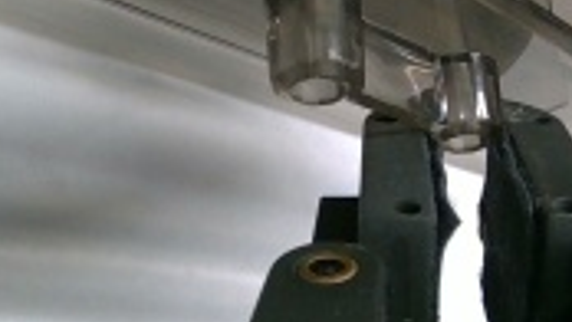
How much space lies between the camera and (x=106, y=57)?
12.2 cm

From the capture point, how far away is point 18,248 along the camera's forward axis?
0.105m

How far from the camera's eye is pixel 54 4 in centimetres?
11.9

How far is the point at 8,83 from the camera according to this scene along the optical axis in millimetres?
111

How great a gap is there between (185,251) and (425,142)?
0.159ft

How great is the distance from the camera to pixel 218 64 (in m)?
0.136

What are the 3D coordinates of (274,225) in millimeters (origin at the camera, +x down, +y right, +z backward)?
(12, -2, -134)

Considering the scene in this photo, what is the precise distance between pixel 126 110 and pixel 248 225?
29mm

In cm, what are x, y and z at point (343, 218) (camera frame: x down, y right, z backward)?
(0.7, 0.7, -8.9)

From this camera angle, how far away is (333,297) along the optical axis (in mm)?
69

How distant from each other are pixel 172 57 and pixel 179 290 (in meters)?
0.041

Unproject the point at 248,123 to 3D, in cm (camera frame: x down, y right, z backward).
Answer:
(-0.7, -0.6, -13.6)

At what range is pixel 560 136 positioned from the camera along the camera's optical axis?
91mm

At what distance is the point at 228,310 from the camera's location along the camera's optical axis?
123 mm

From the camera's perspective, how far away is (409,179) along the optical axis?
0.084m

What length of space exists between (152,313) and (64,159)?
0.027 m
